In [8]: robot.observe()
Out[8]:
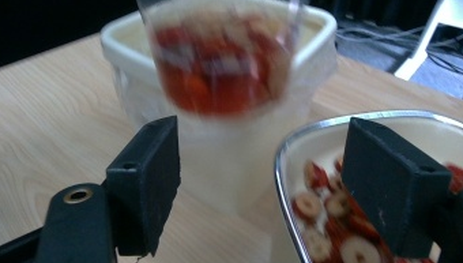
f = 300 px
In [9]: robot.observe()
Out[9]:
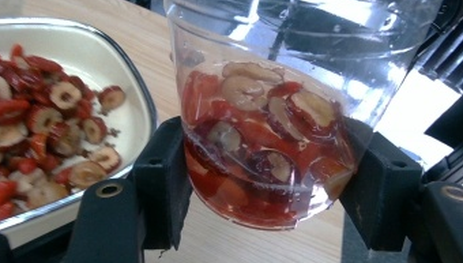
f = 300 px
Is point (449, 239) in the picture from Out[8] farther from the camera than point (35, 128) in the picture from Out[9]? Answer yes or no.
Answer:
No.
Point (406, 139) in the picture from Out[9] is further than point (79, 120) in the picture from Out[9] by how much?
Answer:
~48.1 inches.
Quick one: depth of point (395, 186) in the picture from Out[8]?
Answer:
~2.9 inches.
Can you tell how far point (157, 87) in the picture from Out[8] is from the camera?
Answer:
~8.4 inches.
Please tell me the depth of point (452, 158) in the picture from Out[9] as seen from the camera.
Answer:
~45.1 inches.
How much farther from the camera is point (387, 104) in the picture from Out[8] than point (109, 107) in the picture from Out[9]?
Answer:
9.0 inches.
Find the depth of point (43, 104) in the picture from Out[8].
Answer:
~15.8 inches.
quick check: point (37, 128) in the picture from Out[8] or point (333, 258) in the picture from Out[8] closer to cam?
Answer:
Point (333, 258) in the picture from Out[8].
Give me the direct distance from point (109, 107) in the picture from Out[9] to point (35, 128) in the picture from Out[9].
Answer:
~1.9 inches.
